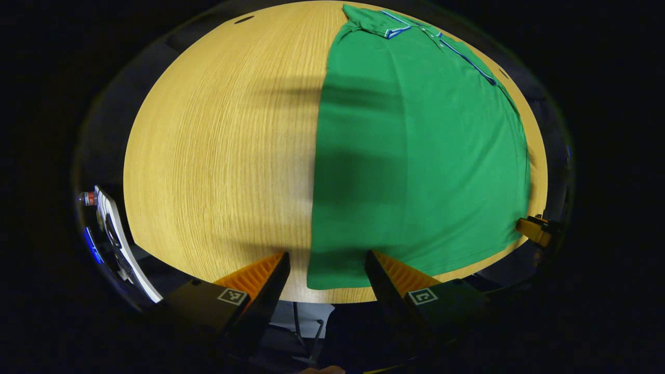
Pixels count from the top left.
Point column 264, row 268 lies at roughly 4 inches from the camera.
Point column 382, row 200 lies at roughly 5 inches from the camera.
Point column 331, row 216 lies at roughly 5 inches from the camera.
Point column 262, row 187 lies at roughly 5 inches from the camera.
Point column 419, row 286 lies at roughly 3 inches from the camera.
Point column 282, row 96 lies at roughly 5 inches from the camera.
